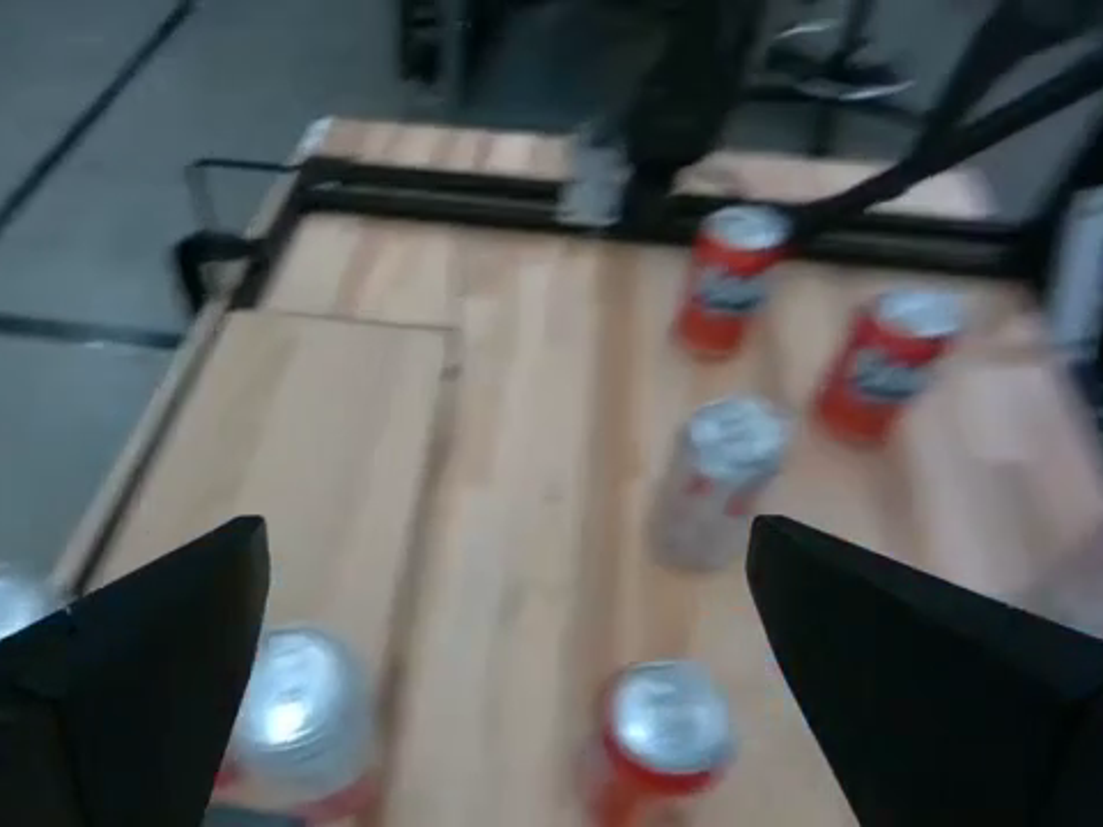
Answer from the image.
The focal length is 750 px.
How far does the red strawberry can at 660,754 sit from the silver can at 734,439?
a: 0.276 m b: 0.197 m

b

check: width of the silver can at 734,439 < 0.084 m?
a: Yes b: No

a

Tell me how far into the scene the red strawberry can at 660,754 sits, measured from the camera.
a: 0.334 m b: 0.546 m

a

